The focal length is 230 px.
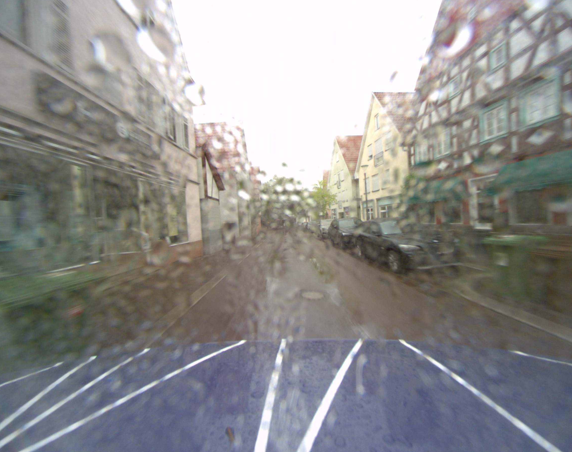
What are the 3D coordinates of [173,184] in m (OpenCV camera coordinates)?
(-4.37, -1.62, 8.87)

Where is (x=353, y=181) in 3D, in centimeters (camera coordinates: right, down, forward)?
(805, -532, 2729)

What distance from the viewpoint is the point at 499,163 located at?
906 cm

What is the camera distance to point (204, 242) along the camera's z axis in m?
11.3

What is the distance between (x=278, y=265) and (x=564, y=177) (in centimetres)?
905

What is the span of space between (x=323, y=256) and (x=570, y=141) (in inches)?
334

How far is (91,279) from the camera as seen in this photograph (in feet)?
16.0

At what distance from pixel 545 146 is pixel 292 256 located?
9560 mm

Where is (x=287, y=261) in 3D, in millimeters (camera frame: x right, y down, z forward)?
(34, 1487, 9591)

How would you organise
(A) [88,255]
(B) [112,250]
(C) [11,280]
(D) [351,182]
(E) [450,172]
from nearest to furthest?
1. (C) [11,280]
2. (A) [88,255]
3. (B) [112,250]
4. (E) [450,172]
5. (D) [351,182]

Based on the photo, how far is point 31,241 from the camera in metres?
4.34

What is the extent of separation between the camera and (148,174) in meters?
7.05

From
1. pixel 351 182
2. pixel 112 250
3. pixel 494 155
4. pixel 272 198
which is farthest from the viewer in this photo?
pixel 272 198

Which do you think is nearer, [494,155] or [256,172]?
[494,155]

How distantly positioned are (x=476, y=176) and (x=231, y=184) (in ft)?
49.3

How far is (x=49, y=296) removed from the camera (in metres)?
2.03

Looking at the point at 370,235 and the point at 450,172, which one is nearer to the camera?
the point at 370,235

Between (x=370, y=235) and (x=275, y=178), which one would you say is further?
(x=275, y=178)

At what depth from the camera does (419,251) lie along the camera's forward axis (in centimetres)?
568

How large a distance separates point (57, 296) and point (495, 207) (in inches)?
505

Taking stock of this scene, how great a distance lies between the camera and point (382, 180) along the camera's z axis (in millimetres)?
18958

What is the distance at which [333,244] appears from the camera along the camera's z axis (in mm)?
15035

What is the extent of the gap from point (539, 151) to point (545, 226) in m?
2.53
